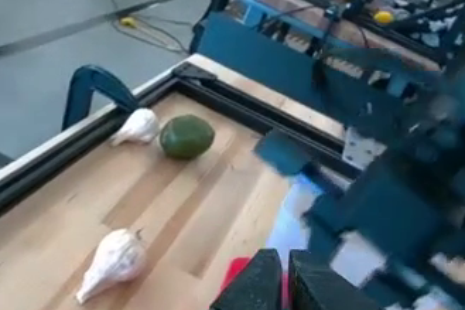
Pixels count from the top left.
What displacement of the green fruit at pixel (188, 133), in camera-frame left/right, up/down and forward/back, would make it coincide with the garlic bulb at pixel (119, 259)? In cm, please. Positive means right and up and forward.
(-3, -13, -18)
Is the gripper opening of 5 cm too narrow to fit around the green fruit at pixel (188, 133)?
yes
